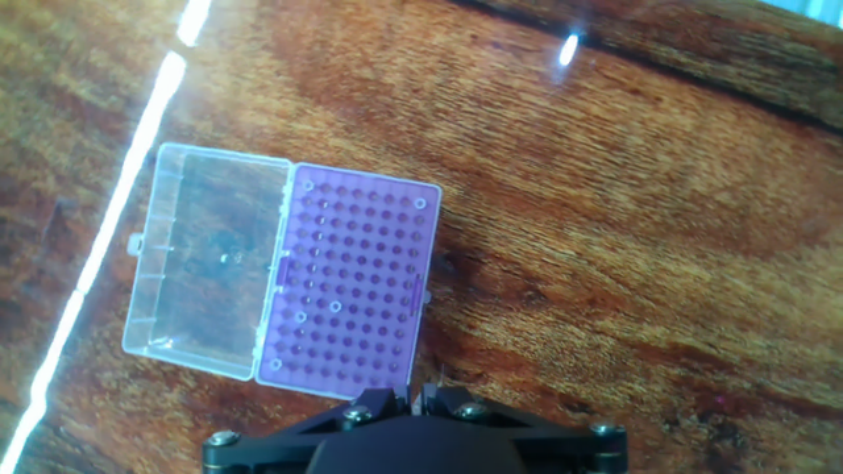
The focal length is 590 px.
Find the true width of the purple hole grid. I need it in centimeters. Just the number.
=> 8
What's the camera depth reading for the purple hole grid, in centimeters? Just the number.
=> 32
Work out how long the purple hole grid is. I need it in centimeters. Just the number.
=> 12
